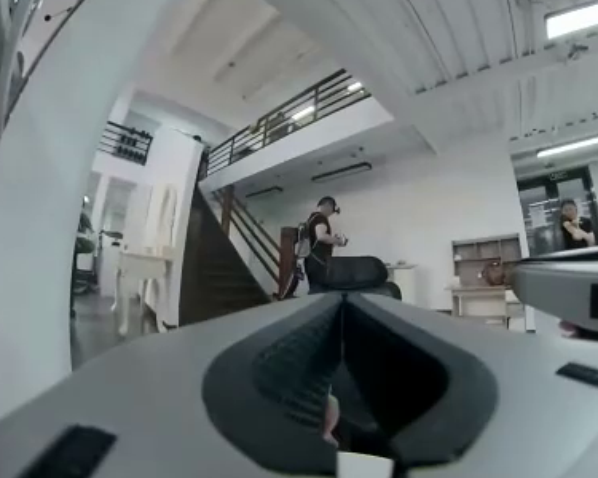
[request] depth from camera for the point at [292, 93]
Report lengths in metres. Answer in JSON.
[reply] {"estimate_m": 3.94}
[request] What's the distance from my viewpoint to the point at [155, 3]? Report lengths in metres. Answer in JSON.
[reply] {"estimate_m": 2.67}
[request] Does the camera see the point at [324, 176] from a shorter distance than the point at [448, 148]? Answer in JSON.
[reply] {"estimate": false}
